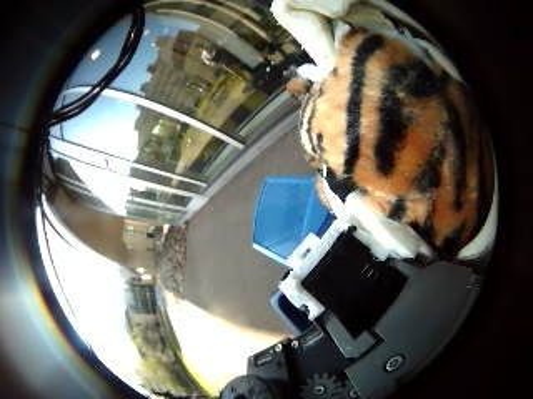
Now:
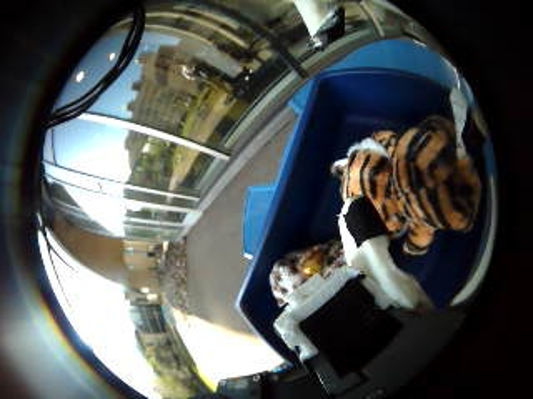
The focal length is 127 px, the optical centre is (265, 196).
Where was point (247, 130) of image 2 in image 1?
[264, 121]
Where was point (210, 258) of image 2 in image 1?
[211, 245]
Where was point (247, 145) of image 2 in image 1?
[262, 136]
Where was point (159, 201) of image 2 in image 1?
[164, 183]
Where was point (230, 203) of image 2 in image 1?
[238, 193]
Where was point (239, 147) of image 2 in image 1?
[254, 136]
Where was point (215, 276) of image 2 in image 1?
[214, 264]
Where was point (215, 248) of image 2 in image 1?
[217, 236]
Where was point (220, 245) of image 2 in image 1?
[223, 233]
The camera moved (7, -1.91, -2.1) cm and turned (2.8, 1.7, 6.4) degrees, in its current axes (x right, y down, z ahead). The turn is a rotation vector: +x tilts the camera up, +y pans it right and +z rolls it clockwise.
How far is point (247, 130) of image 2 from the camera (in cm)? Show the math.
Same point in image 1: (264, 121)
Lens distortion: too large to triangulate
Depth by eye ≈ 141.9 cm
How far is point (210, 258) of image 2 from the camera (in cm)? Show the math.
Same point in image 1: (211, 245)
Lens distortion: too large to triangulate
Depth by eye ≈ 209.7 cm
